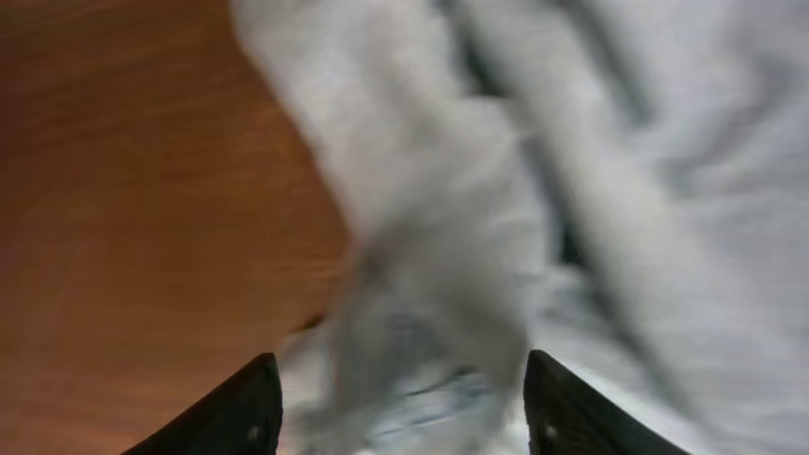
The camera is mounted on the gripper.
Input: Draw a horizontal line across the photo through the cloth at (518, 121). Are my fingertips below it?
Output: yes
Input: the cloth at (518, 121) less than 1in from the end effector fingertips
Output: no
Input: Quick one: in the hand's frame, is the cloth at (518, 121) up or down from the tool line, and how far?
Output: 2.0in up
